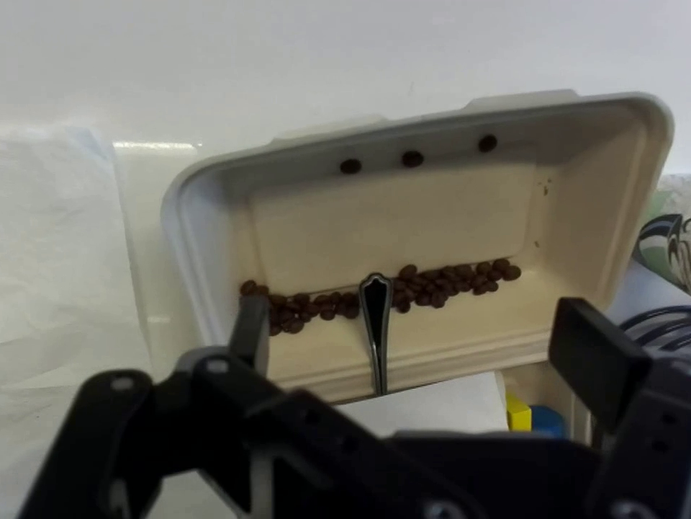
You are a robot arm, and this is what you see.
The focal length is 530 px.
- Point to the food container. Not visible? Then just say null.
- (399, 223)
